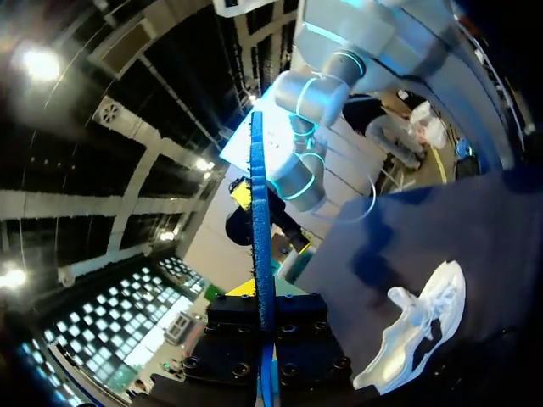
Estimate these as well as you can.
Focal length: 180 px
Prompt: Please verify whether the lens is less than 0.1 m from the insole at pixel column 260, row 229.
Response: yes

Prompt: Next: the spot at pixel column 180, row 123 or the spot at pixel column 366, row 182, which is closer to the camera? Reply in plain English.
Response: Going with the spot at pixel column 366, row 182.

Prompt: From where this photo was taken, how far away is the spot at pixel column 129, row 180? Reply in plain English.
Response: I'd estimate 3.71 m.

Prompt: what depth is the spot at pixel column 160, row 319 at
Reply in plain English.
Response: About 4.60 m.

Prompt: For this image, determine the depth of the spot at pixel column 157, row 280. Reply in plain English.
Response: Around 5.80 m.

